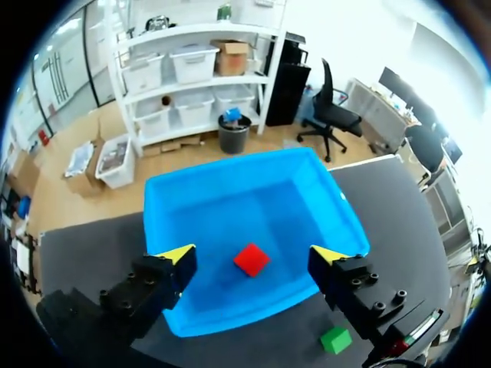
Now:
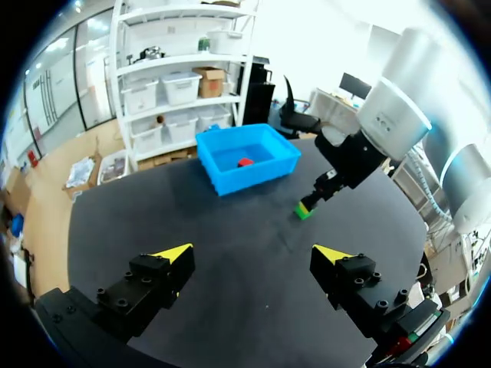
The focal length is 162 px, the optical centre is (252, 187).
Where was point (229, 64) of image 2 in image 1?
[257, 38]
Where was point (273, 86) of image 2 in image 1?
[308, 69]
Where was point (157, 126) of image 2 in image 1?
[164, 108]
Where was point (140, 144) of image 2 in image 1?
[144, 128]
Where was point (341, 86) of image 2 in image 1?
[380, 81]
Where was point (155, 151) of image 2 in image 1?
[162, 136]
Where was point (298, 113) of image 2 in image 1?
[336, 106]
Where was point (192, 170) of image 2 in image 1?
hidden
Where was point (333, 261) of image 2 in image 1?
on the gripper
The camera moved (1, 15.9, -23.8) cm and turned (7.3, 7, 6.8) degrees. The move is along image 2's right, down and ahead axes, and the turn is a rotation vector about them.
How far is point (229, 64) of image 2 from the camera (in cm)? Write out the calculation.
Same point in image 1: (257, 38)
Lens distortion: too large to triangulate
Depth ≈ 138.3 cm
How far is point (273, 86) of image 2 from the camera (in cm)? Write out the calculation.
Same point in image 1: (308, 69)
Lens distortion: too large to triangulate
Depth ≈ 150.2 cm
